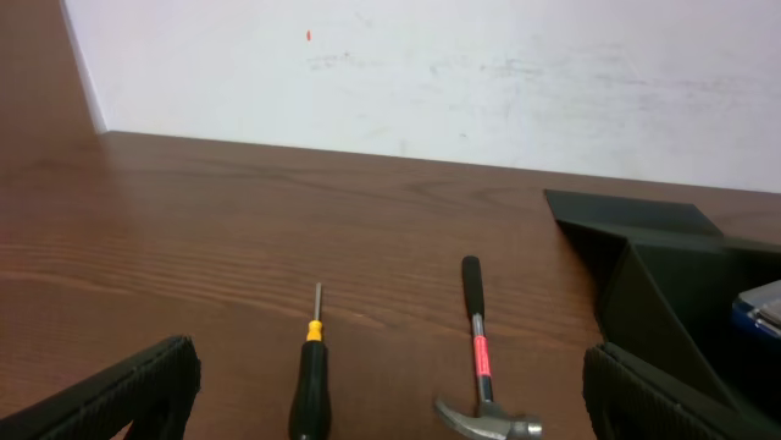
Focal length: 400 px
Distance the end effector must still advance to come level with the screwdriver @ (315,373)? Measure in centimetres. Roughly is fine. 12 cm
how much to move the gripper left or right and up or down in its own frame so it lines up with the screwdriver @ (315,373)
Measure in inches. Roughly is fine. 2 in to the left / 5 in down
